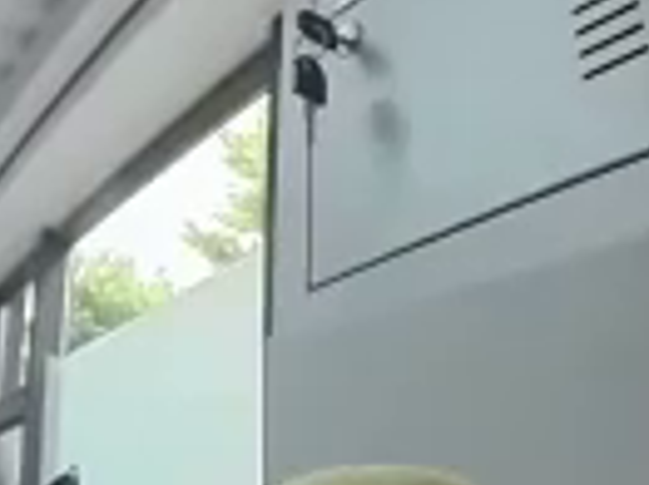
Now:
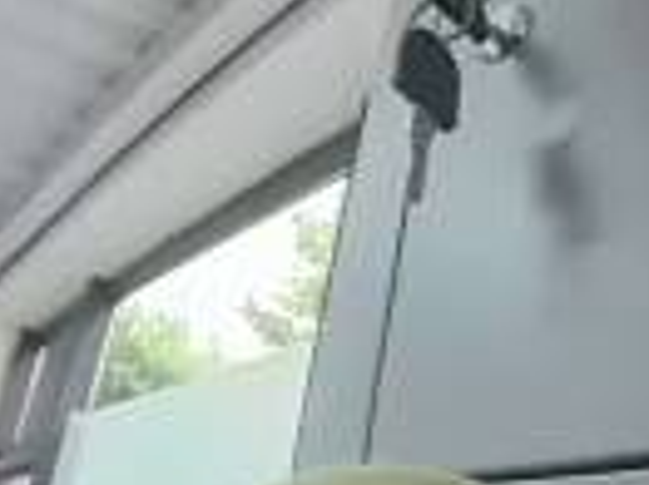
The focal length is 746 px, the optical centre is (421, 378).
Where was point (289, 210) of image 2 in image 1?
[216, 132]
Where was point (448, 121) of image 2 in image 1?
[321, 101]
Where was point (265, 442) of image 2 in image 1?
[235, 348]
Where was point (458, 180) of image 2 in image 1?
[336, 125]
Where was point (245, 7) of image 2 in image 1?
out of view
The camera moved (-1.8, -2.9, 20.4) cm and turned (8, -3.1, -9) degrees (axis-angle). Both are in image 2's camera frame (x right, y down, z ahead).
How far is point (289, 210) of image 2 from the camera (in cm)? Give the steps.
Match in image 1: (216, 132)
Lens distortion: too large to triangulate
Depth by eye ~ 204.8 cm
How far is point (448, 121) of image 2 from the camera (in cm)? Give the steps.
Match in image 1: (321, 101)
Lens distortion: too large to triangulate
Depth by eye ~ 19.1 cm
